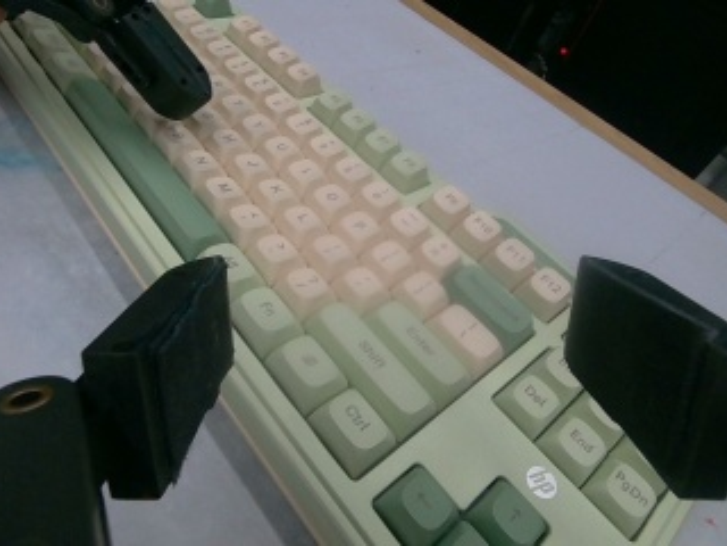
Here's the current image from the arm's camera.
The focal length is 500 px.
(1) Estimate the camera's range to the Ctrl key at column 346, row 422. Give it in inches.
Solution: 5.7 in
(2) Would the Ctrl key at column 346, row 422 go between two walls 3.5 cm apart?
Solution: yes
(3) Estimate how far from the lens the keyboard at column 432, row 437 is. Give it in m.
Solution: 0.155 m
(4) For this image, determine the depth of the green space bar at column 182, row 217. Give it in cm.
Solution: 18.3 cm
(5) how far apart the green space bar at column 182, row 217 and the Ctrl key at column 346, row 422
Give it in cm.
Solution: 9.7 cm
